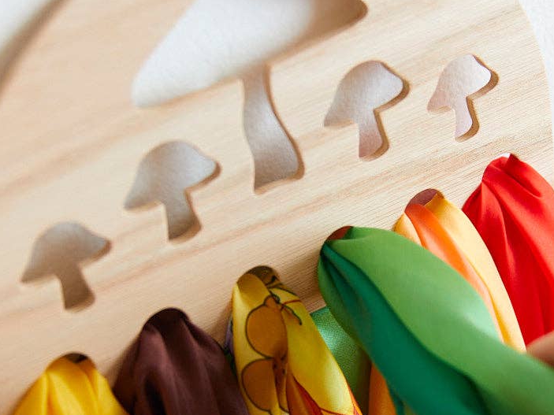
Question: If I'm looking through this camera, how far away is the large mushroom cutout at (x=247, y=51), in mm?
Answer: 604 millimetres.

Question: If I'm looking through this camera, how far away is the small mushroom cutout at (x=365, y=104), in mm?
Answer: 642 millimetres.

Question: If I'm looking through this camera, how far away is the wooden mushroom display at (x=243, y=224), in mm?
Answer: 606 millimetres.

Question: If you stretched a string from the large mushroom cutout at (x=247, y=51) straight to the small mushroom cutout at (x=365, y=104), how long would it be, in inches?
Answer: 2.4 inches.

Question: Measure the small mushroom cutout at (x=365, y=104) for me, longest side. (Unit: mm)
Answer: 41 millimetres.

